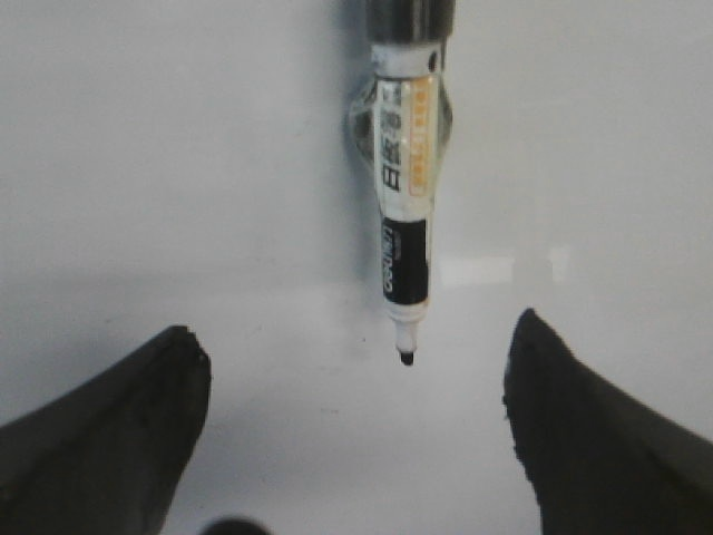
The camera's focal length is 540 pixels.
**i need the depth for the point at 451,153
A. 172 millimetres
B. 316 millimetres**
A.

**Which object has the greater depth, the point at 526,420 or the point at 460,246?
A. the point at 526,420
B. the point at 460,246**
B.

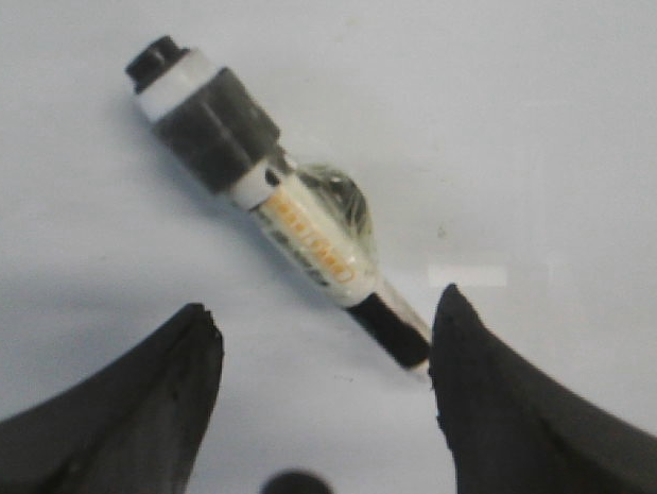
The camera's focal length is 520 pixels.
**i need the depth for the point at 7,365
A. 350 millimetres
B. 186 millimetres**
B.

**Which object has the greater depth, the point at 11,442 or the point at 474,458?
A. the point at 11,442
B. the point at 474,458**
B.

